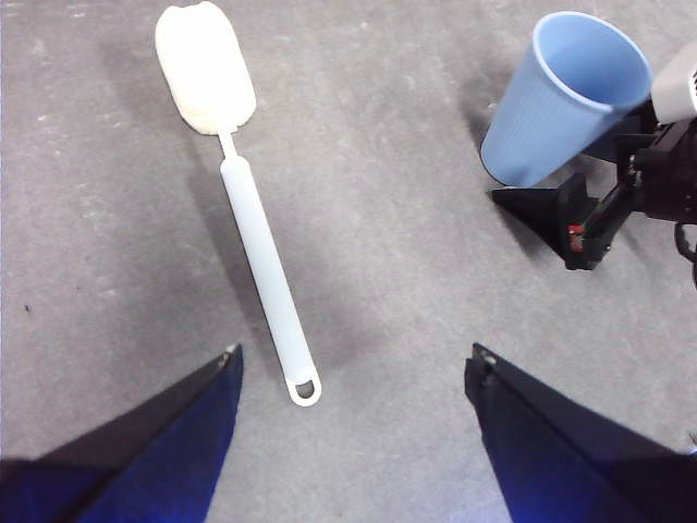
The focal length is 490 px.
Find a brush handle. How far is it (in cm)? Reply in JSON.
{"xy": [235, 171], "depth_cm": 32.2}
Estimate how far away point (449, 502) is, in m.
0.290
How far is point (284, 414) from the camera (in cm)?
29.1
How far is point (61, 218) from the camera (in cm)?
31.1
